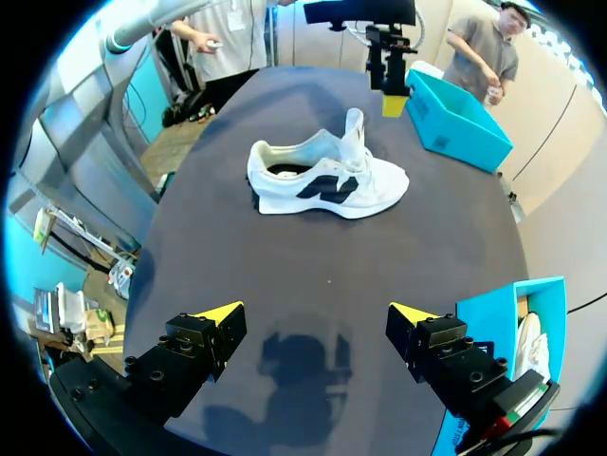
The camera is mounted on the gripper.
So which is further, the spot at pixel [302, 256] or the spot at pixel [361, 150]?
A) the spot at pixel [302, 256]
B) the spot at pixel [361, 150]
A
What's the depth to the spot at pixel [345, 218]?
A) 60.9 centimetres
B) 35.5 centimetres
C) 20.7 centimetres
B
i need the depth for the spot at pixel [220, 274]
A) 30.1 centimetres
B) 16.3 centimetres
A
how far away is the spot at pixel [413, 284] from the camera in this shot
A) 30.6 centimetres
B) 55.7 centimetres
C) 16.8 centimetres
A
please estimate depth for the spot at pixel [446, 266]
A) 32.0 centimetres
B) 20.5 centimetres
A
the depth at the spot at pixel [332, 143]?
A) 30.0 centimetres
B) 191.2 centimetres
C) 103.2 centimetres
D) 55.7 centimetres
A
